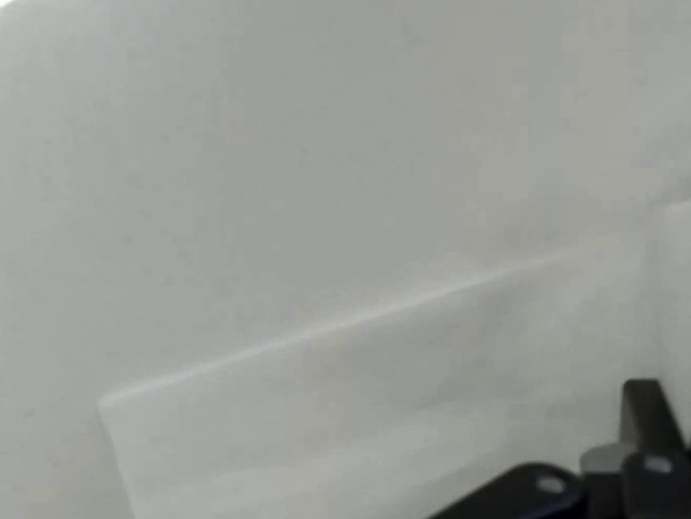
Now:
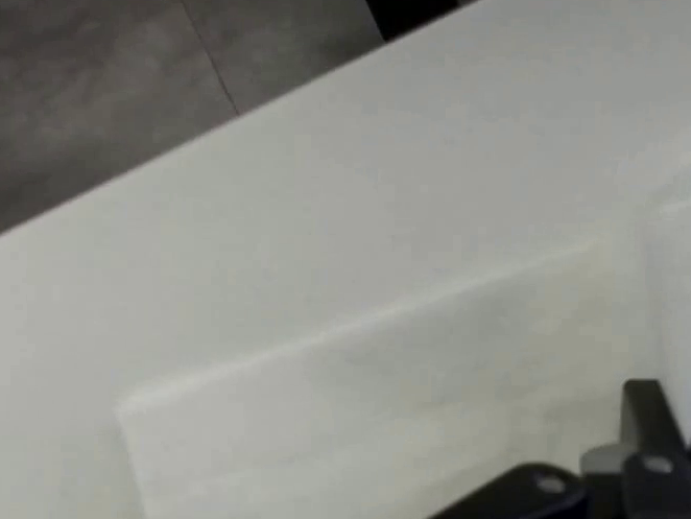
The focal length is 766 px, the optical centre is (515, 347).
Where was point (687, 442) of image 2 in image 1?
on the gripper
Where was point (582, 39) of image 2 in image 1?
out of view
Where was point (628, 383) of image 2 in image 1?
on the gripper
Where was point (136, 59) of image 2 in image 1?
out of view
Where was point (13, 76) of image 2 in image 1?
out of view
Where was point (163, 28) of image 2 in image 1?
out of view
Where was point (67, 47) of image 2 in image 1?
out of view
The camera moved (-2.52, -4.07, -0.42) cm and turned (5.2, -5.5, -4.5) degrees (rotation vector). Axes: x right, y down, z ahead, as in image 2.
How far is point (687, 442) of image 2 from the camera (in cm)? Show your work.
Same point in image 1: it moves with the camera, so can't triangulate
Depth ≈ 13.9 cm
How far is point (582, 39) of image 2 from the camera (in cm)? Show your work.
Same point in image 1: out of view, so can't triangulate
Depth ≈ 17.7 cm
